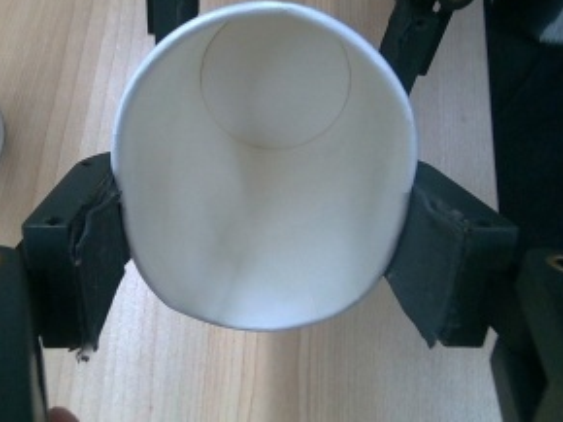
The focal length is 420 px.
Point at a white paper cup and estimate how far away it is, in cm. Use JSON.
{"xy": [264, 146], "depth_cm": 14.7}
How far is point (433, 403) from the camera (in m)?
0.179
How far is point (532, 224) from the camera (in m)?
0.234
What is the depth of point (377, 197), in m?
0.098
